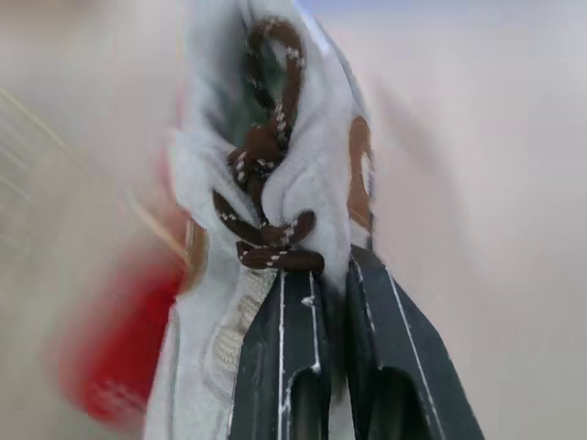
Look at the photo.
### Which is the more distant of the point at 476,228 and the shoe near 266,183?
the point at 476,228

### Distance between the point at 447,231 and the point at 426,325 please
12.7 cm

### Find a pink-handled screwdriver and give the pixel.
not in frame

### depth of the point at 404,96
22.7 cm

